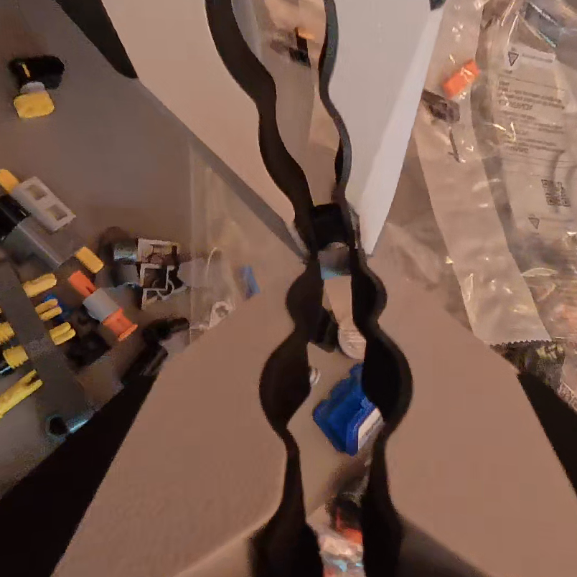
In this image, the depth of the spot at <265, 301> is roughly 113 millimeters.
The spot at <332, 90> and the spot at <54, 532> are 94 millimeters apart.
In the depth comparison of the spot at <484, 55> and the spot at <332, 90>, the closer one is the spot at <332, 90>.
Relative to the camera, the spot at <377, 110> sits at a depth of 122 millimeters.
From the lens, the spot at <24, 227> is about 177 millimeters away.
